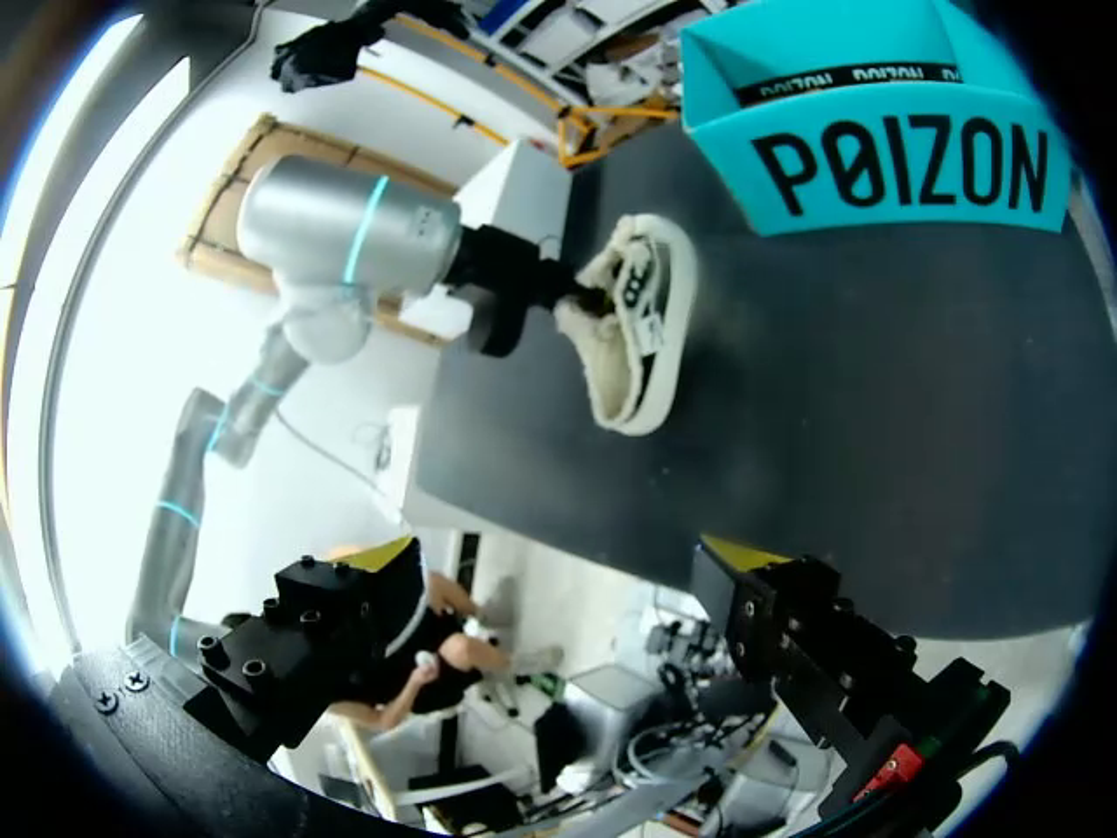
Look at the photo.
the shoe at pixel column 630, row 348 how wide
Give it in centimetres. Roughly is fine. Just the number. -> 14
